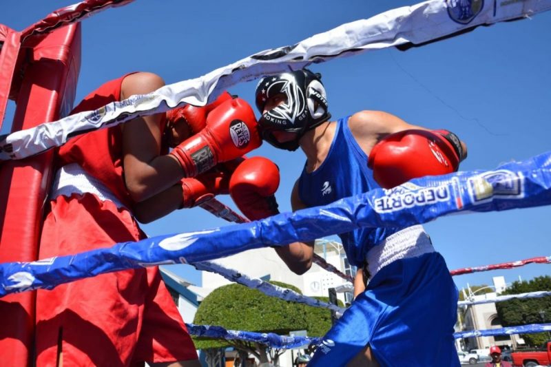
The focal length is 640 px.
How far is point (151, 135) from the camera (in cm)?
203.1
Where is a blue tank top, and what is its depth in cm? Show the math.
Position in the image: (341, 186)
Edges: (337, 121), (361, 264)
Apparent size = sqrt((361 - 337)^2 + (264 - 121)^2) = 145 px
True size ≈ 51.3 cm
Depth = focal length * true size / apparent size = 640 * 51.3 / 145 = 226.4 cm
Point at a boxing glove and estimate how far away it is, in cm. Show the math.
Position in the image: (414, 155)
Edges: (368, 165), (462, 147)
Apparent size = sqrt((462 - 368)^2 + (165 - 147)^2) = 96 px
True size ≈ 26.0 cm
Depth = focal length * true size / apparent size = 640 * 26.0 / 96 = 173.3 cm
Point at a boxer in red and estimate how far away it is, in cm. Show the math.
Position in the image: (112, 215)
Edges: (81, 363), (162, 80)
Apparent size = sqrt((162 - 81)^2 + (363 - 80)^2) = 294 px
True size ≈ 93.4 cm
Depth = focal length * true size / apparent size = 640 * 93.4 / 294 = 203.3 cm
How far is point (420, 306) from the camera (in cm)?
194.1
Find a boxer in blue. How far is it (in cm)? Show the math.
Position in the image: (379, 253)
Edges: (304, 69), (420, 365)
Apparent size = sqrt((420 - 304)^2 + (365 - 69)^2) = 318 px
True size ≈ 102.1 cm
Depth = focal length * true size / apparent size = 640 * 102.1 / 318 = 205.5 cm
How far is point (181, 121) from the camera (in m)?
2.400
